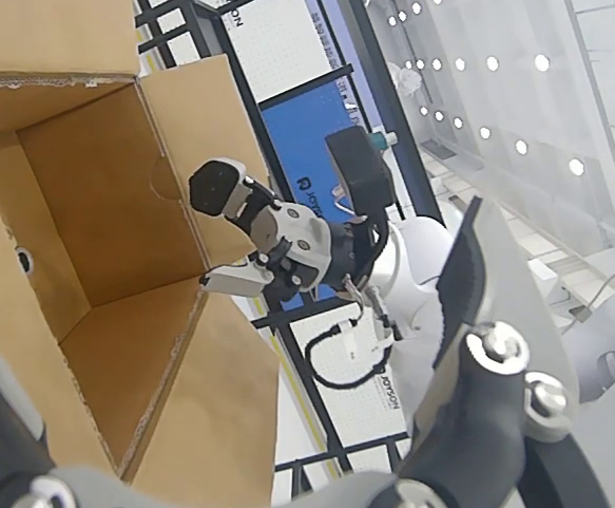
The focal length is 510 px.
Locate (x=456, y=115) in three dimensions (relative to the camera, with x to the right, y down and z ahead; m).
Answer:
(1.976, -1.836, 6.887)

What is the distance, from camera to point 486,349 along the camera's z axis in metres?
0.089

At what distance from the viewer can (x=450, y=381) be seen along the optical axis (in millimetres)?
85

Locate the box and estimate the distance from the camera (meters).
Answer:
(32, 144), 0.504 meters

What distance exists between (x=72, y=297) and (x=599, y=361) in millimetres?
637

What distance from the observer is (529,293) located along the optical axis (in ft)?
0.336

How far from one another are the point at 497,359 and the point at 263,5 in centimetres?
322.1

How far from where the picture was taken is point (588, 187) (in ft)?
20.615

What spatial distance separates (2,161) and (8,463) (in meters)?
0.494

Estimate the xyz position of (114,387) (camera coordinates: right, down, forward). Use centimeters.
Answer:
(-13.7, 9.6, 35.9)

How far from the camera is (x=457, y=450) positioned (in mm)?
75

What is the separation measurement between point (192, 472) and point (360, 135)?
25.4cm

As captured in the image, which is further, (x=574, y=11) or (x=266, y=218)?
(x=574, y=11)

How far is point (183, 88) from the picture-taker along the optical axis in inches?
20.81

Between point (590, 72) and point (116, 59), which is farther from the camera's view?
point (590, 72)

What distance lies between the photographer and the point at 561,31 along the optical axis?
5.426 meters

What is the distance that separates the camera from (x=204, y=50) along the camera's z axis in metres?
1.055

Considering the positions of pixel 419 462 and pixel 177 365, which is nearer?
pixel 419 462
